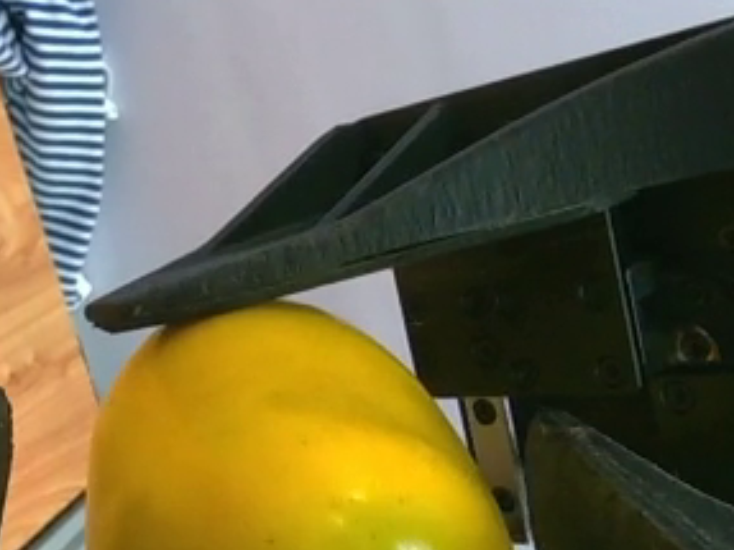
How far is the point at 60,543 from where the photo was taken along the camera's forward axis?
0.568 meters

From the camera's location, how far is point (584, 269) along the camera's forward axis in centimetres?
18.5

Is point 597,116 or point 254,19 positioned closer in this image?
point 597,116

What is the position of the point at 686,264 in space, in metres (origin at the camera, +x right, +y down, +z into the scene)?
(0.057, -0.002, 0.185)

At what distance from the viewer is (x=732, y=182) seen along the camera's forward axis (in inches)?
6.98

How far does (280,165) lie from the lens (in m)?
0.658

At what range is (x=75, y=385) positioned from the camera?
61.9cm

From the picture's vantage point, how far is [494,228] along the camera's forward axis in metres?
0.152

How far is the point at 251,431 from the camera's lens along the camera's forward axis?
11.5 cm

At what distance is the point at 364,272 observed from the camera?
15.1 cm

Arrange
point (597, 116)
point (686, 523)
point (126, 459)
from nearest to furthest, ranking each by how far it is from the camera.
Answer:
1. point (686, 523)
2. point (126, 459)
3. point (597, 116)

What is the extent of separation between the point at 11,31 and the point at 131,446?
0.536 metres

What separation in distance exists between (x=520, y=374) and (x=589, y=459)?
0.237 ft

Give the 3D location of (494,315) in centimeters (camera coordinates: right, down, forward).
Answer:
(2.4, 0.8, 19.9)

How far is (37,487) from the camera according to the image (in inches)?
22.04

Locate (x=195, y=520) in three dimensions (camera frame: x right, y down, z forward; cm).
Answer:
(-1.9, 2.7, 10.8)

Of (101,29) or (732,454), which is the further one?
(101,29)

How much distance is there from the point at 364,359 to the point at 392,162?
0.049 meters

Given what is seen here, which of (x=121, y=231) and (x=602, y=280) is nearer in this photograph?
(x=602, y=280)

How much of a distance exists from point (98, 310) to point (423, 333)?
0.270ft

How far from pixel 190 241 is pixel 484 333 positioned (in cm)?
50.3

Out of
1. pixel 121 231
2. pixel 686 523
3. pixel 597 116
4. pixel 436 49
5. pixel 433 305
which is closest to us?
pixel 686 523

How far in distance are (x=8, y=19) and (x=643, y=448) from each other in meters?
0.523
